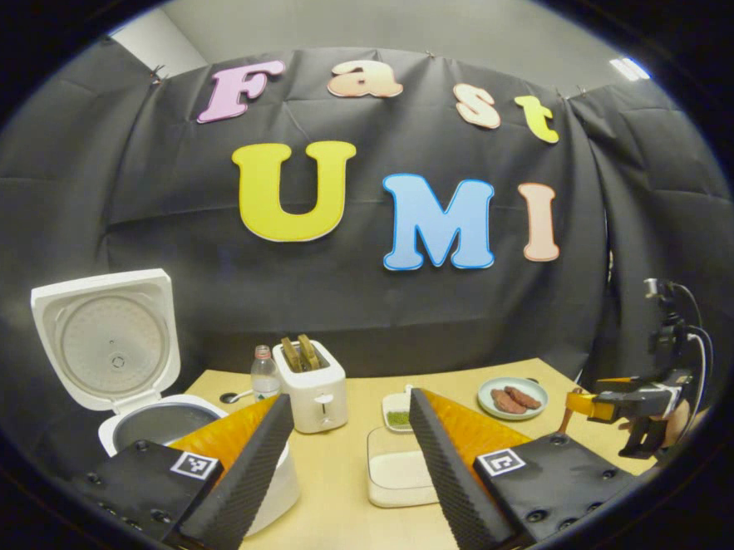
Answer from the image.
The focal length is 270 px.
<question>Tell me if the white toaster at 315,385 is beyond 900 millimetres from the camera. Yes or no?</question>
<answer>No</answer>
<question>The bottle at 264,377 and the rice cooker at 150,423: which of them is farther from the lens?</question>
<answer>The bottle</answer>
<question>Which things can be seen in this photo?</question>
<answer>A rice cooker, a toaster with bread, a bottle, a plate of meat, a clear container, a small dish of green bits, gripper fingers and colorful letters are in view.</answer>
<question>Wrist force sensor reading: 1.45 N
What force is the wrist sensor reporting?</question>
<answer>1.45 N</answer>
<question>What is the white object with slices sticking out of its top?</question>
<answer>A toaster</answer>
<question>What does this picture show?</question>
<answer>A gripper's two orange and black fingers reach over a light wooden table with kitchen items, in front of a black cloth with colorful letters spelling "Fast UMI".</answer>
